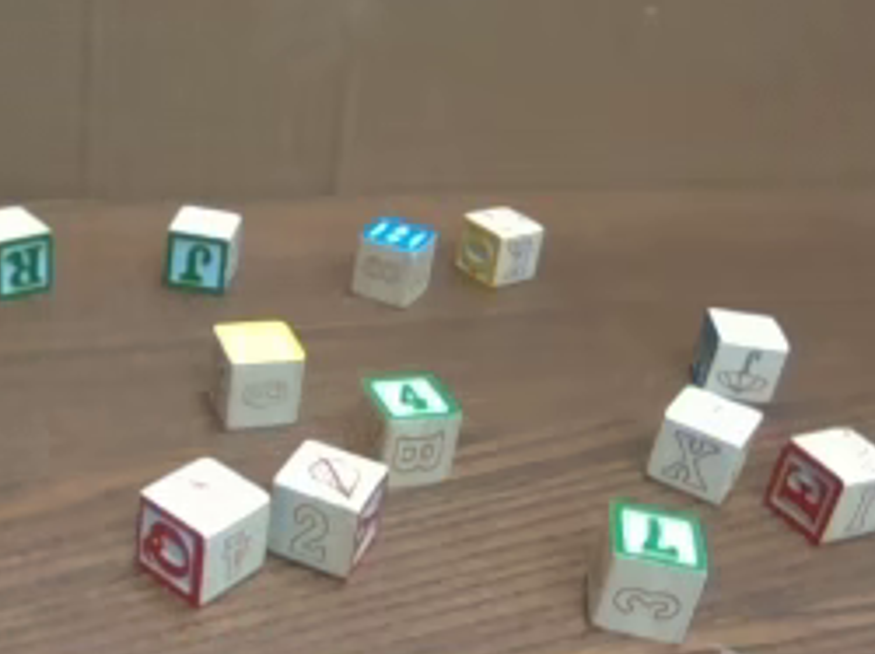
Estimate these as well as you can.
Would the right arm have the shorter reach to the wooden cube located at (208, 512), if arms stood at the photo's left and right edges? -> no
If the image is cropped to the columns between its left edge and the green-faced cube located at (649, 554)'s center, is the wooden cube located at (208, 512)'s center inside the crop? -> yes
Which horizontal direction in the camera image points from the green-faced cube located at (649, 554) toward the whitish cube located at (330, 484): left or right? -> left
